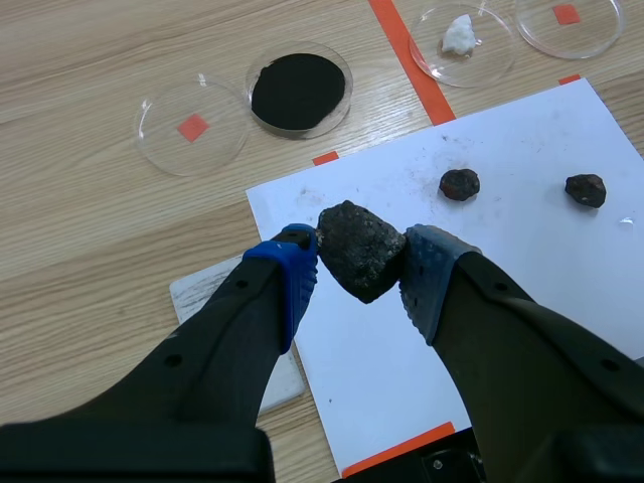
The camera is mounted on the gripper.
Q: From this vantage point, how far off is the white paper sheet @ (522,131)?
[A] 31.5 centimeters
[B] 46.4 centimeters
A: A
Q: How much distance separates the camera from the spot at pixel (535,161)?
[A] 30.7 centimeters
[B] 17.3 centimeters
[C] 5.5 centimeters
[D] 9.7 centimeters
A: A
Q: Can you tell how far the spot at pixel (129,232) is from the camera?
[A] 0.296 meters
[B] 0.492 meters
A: A
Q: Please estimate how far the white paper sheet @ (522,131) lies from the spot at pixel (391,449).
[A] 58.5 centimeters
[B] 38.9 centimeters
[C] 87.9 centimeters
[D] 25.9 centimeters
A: D
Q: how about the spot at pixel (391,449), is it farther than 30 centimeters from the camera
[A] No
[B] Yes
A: A
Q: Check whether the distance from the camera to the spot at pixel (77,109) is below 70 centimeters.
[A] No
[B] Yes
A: B
